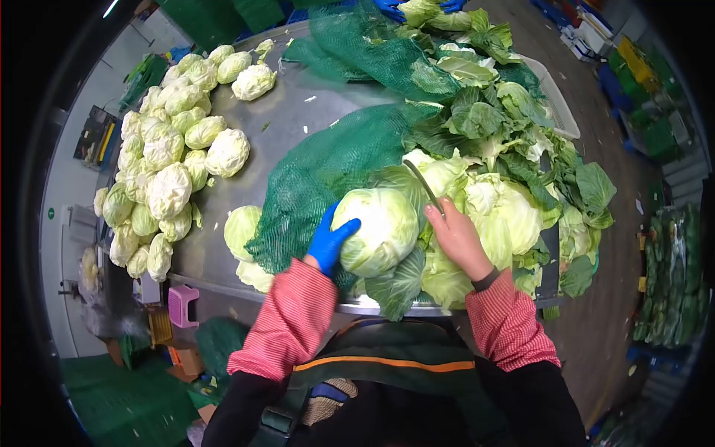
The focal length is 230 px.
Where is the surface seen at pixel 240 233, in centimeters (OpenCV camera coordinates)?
(-31.2, 0.2, 47.8)

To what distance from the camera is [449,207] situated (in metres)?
0.362

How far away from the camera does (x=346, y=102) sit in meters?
0.572

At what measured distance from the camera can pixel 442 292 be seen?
409mm

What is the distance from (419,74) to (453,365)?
64.3cm

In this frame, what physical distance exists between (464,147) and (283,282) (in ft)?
1.556

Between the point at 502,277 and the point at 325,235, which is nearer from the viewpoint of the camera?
the point at 502,277

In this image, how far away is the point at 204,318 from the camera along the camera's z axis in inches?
57.17

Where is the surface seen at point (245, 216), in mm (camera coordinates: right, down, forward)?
(-299, -37, 480)

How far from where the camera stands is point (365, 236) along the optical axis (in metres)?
0.372

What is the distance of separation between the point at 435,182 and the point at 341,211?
219 mm

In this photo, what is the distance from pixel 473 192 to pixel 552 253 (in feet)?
1.065

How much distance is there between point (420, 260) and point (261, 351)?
0.336 meters

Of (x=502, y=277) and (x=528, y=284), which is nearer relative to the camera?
(x=502, y=277)

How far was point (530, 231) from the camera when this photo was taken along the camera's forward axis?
39.6 cm

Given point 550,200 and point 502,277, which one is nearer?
point 502,277

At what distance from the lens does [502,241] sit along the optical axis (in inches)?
15.72

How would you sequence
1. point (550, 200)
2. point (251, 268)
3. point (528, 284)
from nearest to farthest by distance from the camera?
point (550, 200) → point (528, 284) → point (251, 268)

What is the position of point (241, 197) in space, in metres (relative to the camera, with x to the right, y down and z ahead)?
(-0.378, -0.101, 0.579)

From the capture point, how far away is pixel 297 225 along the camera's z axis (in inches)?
16.57

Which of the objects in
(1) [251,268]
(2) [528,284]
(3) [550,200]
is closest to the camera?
(3) [550,200]

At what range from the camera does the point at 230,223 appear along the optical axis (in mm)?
487

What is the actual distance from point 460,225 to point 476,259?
0.060 metres
